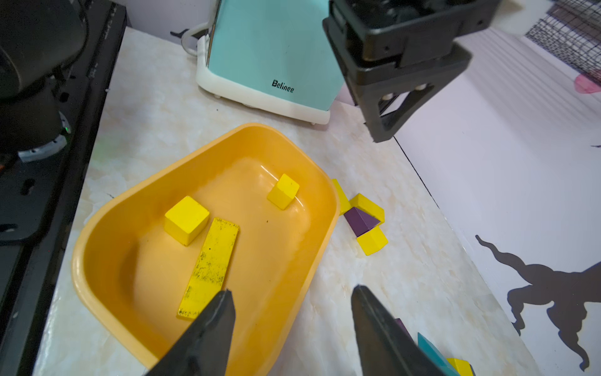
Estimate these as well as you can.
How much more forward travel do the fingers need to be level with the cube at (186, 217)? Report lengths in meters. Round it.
0.11 m
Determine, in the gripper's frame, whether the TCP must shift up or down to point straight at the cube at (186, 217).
down
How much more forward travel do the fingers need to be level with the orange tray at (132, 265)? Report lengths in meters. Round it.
0.07 m
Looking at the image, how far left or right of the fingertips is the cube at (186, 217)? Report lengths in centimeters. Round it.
left: 11 cm
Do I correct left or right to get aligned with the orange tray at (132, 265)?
left
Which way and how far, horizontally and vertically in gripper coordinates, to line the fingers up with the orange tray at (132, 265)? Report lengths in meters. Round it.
left: 0.15 m, then down: 0.06 m
